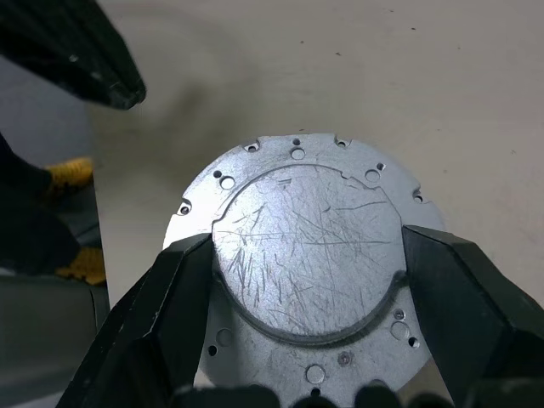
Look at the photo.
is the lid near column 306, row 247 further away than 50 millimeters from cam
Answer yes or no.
yes

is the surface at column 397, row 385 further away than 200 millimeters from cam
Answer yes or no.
no

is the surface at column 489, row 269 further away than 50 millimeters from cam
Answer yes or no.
yes

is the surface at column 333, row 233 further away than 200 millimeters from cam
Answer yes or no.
no

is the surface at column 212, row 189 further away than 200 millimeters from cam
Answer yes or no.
no

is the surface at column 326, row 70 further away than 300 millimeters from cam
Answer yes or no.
no

